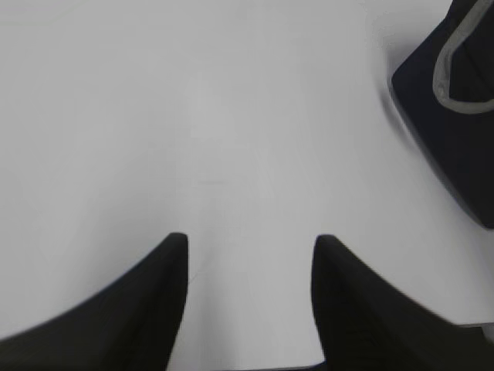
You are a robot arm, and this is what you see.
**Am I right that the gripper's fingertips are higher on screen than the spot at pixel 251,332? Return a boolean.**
true

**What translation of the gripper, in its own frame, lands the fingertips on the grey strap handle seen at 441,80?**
177 mm to the right, 28 mm up and 267 mm forward

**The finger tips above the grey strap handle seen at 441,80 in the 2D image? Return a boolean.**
false

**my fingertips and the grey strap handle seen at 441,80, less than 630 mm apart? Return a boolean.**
true

